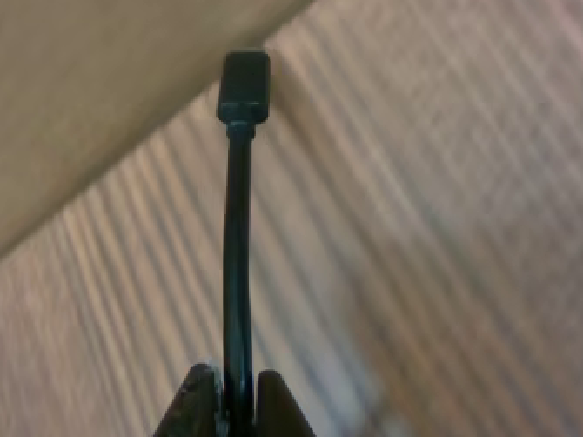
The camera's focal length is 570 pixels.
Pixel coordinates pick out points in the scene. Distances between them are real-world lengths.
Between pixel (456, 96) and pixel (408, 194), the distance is 2.4 cm.
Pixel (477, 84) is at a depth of 12.3 cm.
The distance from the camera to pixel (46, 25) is 10.8 cm.
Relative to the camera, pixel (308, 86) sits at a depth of 14.1 cm.
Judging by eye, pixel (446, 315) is 12.5 cm from the camera.
